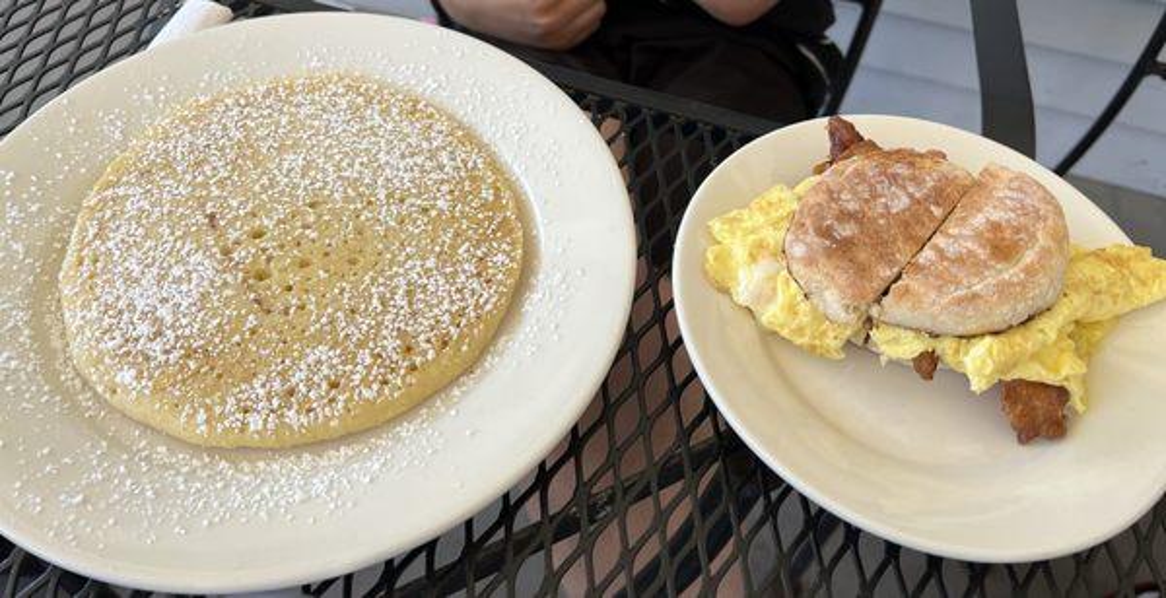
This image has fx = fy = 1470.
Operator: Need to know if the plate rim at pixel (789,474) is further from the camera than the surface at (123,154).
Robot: nope
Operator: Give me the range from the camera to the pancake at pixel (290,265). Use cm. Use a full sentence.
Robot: Seen from the camera, the pancake at pixel (290,265) lies at a depth of 58.4 cm.
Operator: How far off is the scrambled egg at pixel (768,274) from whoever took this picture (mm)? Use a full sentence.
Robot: From the lens, the scrambled egg at pixel (768,274) is about 570 mm away.
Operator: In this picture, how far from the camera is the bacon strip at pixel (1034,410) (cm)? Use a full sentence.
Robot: In camera coordinates, the bacon strip at pixel (1034,410) has a depth of 54.1 cm.
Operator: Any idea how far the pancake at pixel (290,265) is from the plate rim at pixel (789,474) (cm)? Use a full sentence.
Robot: The direct distance between the pancake at pixel (290,265) and the plate rim at pixel (789,474) works out to 21.5 cm.
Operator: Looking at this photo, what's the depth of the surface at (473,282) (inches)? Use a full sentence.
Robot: The camera sees the surface at (473,282) at a depth of 22.9 in.
